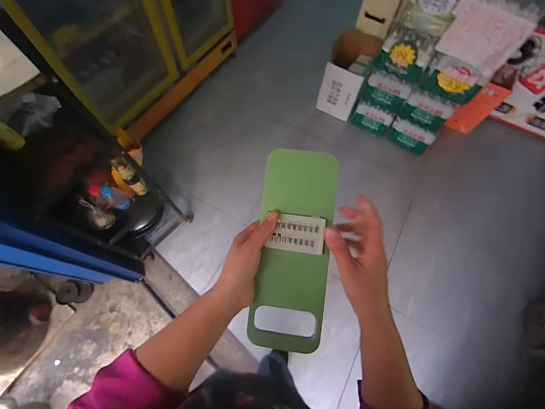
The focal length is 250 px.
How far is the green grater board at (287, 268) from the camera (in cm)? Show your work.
Edges: (305, 150), (281, 350)
Physical size ≈ 28.4 cm
Apparent size = √((305 - 281)² + (350 - 150)²) = 201 px
Distance from the camera = focal length · physical size / apparent size = 250 · 28.4 / 201 = 35.3 cm
